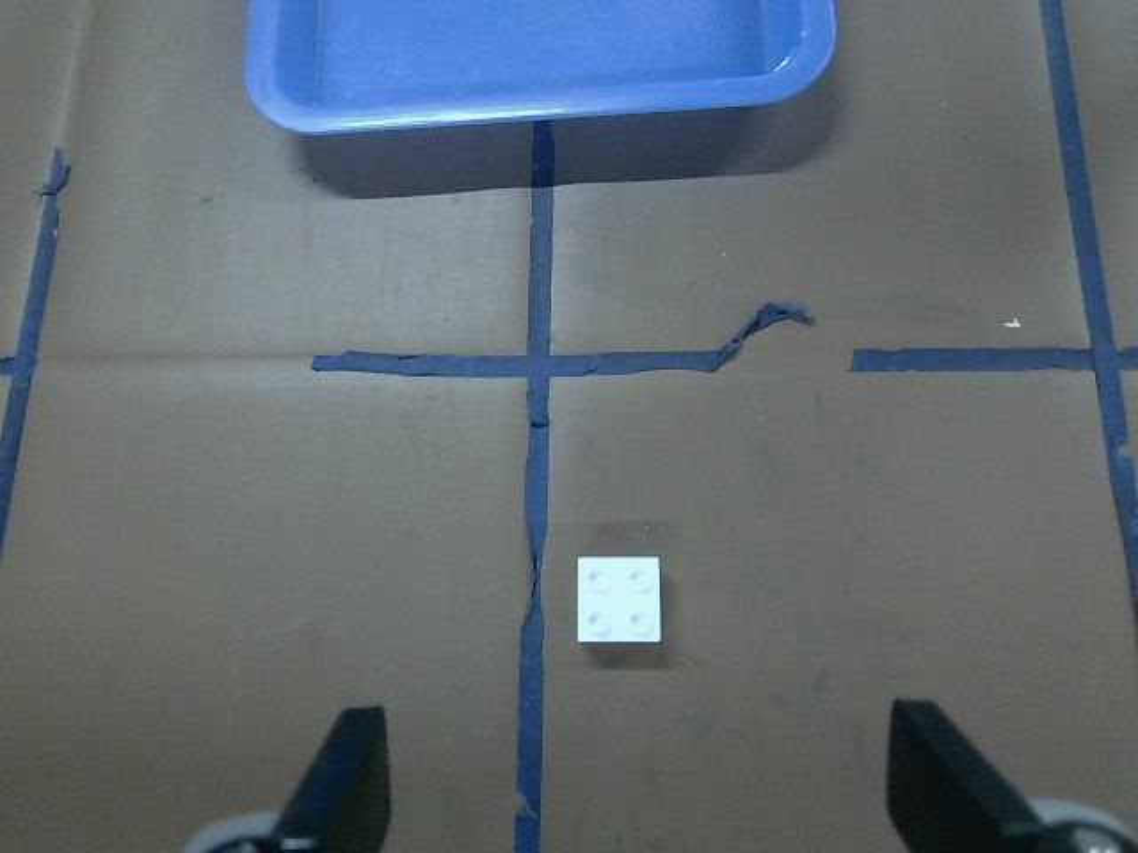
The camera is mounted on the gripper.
Question: Would the centre of the photo get closer to the blue tray at pixel x=333, y=66 if the blue tray at pixel x=333, y=66 were nudged slightly leftward?
Answer: No

Question: To shove the blue tray at pixel x=333, y=66 toward the middle of the image, which side of it do you press on, right or left?
Answer: Left

